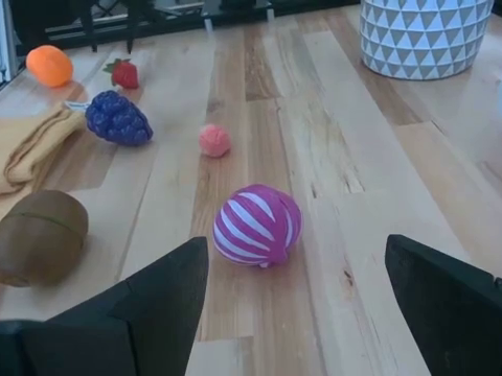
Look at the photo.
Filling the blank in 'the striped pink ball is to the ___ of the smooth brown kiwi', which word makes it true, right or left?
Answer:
Right.
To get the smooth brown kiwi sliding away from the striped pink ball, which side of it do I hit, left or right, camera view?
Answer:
Right.
